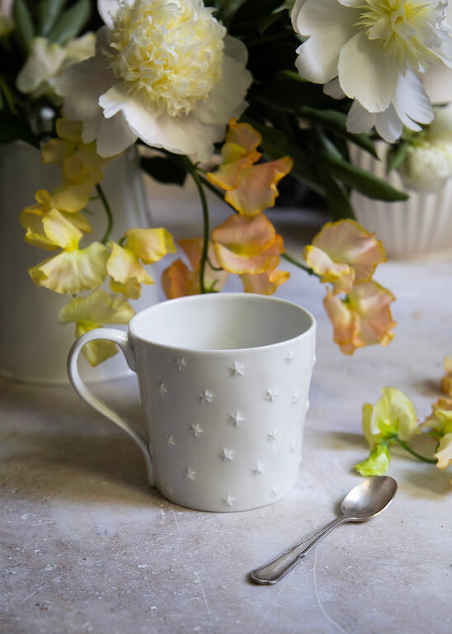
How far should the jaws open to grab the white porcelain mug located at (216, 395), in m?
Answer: Best guess: 0.096 m.
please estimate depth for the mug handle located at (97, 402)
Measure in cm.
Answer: The mug handle located at (97, 402) sits about 53.2 cm away.
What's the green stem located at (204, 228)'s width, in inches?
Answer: I'd say 0.1 in.
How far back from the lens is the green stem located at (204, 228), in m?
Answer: That's 0.550 m.
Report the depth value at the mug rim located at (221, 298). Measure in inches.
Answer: The mug rim located at (221, 298) sits about 22.0 in away.
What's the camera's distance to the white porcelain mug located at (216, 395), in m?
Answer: About 0.491 m.
